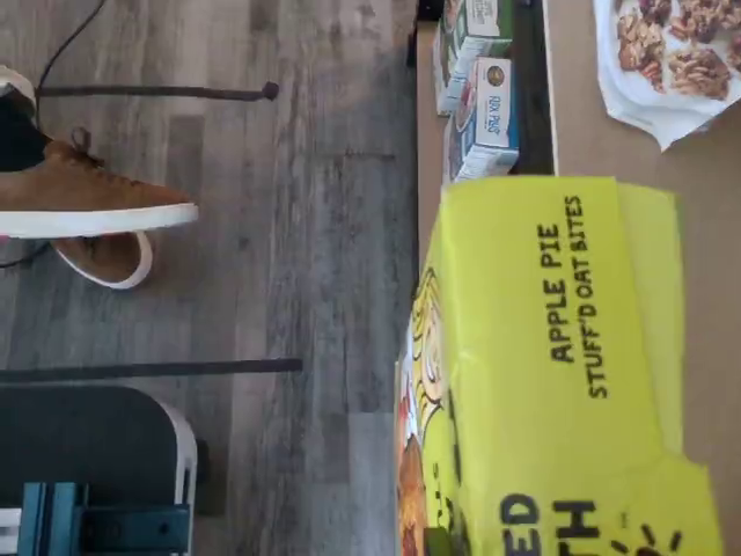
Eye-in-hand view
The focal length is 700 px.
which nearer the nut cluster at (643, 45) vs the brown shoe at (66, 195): nut cluster
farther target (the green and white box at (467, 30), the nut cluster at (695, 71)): green and white box
